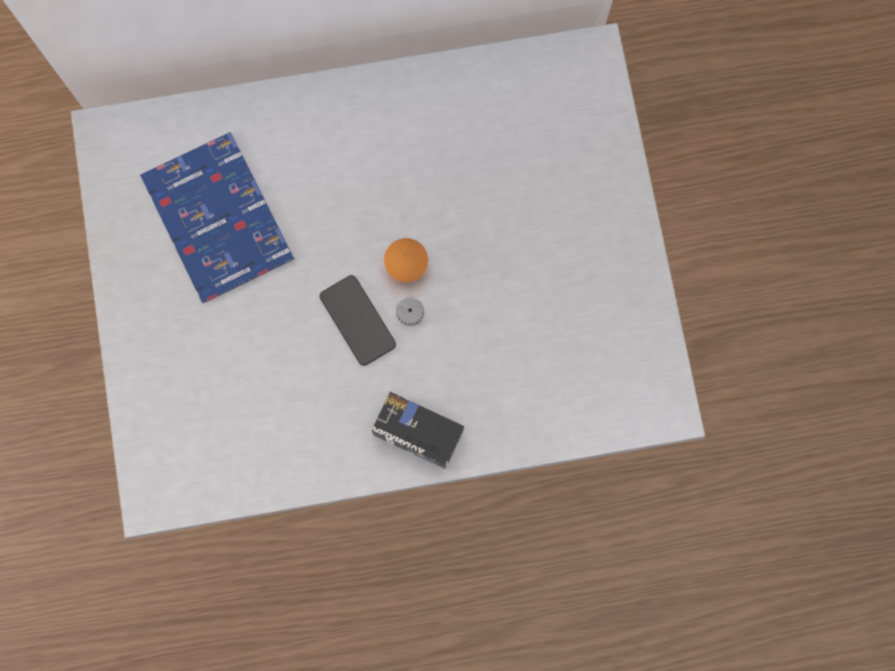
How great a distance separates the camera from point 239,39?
2.21 metres

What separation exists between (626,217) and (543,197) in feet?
0.47

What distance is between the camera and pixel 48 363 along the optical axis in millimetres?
3079

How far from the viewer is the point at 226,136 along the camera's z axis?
220.1 centimetres

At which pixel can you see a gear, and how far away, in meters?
(409,316), 2.134 meters

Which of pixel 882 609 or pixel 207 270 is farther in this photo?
pixel 882 609

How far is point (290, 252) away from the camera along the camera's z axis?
216.3 cm

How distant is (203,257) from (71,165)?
1.17 metres

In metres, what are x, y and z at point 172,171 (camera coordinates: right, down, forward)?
(-0.463, -0.277, 2.188)

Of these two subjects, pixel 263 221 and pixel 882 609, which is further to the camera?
pixel 882 609

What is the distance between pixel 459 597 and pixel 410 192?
115.8cm

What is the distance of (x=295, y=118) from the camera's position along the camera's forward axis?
2219 mm

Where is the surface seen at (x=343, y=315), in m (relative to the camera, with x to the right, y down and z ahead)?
(-0.172, -0.033, 2.146)

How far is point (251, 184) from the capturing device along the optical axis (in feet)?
7.17

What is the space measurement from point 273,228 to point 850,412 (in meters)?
1.58

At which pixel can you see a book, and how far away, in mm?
(216, 217), 2174 mm

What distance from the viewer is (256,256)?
2.16 meters

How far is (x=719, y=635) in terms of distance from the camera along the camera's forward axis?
297.2cm
